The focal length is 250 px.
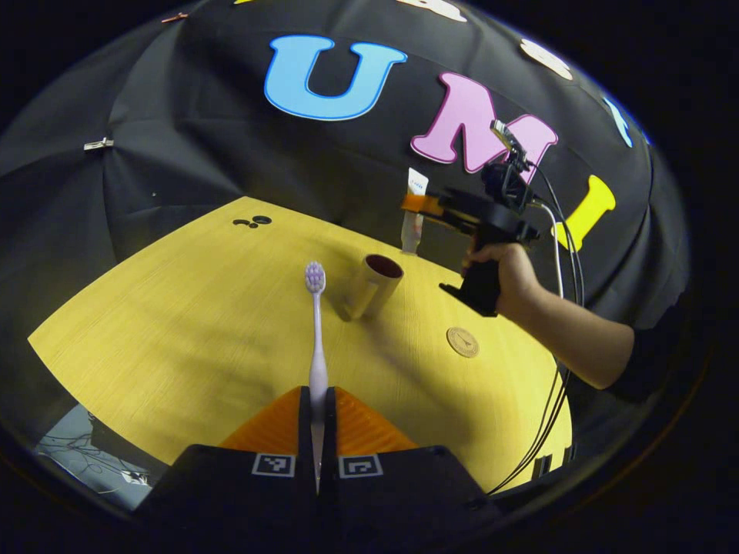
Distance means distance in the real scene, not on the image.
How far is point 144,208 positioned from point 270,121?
46.8 centimetres

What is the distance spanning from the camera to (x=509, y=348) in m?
0.542

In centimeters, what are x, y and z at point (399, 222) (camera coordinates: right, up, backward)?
(8.8, 17.0, -66.9)

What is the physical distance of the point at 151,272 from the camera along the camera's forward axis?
292 millimetres

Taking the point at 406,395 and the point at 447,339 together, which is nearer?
the point at 406,395

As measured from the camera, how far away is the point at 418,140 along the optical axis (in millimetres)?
487

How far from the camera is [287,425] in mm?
84

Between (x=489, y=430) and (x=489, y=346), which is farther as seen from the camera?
(x=489, y=346)

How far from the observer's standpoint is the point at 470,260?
13.16 inches

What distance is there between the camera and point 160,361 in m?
0.198

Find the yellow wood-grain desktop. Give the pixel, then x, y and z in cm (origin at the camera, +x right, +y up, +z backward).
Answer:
(175, 323), at (-25.6, -7.2, -25.1)

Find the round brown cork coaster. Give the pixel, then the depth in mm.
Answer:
(463,342), 486 mm

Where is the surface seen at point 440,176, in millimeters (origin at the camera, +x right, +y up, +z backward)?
(186, 277, -548)

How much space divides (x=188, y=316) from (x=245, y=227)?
33.7cm

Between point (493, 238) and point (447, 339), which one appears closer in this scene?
point (493, 238)

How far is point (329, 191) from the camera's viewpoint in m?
0.620

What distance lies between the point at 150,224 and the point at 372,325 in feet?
2.346

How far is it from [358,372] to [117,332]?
13.70 inches

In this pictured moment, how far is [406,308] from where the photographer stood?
1.670 ft
